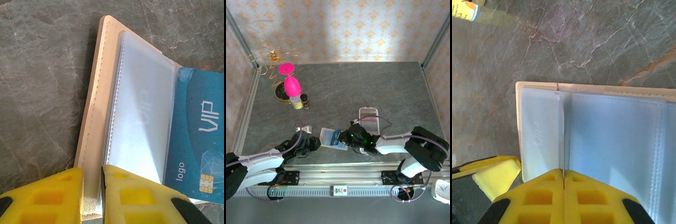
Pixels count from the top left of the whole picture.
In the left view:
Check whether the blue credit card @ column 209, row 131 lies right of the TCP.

yes

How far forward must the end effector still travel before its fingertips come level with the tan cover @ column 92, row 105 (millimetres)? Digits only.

18

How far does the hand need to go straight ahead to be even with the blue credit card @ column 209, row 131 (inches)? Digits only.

1.7

